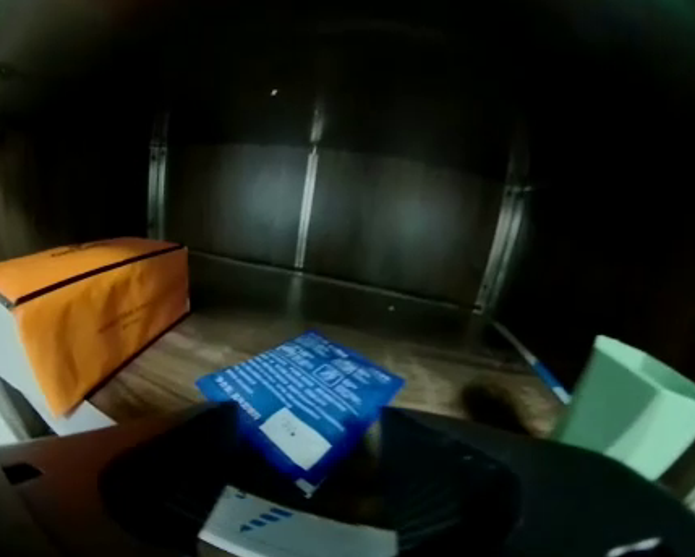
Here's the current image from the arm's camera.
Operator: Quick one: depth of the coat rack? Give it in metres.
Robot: Not visible
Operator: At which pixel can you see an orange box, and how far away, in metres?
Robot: column 91, row 300, 0.095 m
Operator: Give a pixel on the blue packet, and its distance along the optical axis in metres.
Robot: column 302, row 389, 0.154 m
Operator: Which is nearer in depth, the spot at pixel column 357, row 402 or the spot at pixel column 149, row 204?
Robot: The spot at pixel column 357, row 402
